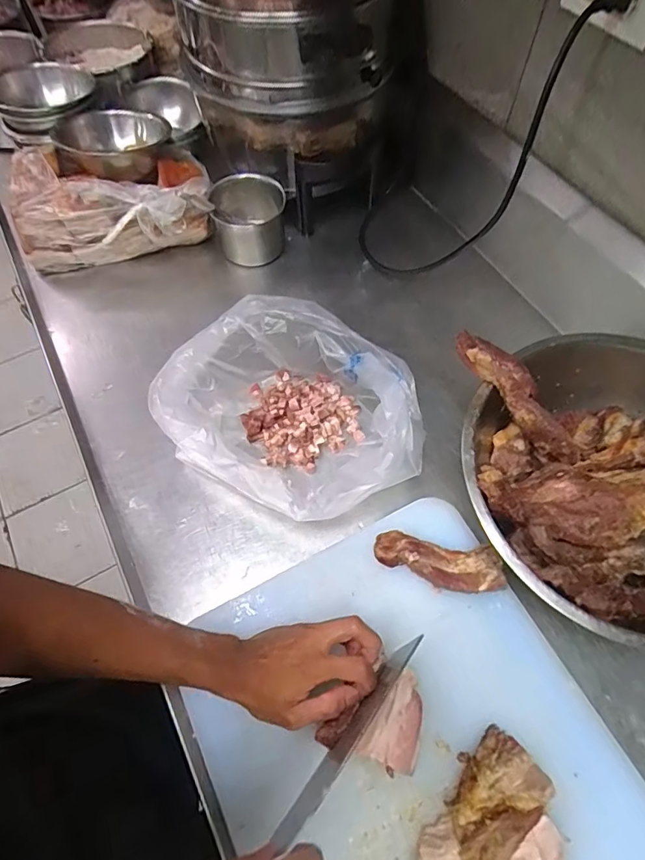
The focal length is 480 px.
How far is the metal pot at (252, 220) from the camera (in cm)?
76.7
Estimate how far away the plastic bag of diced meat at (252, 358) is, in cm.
56.9
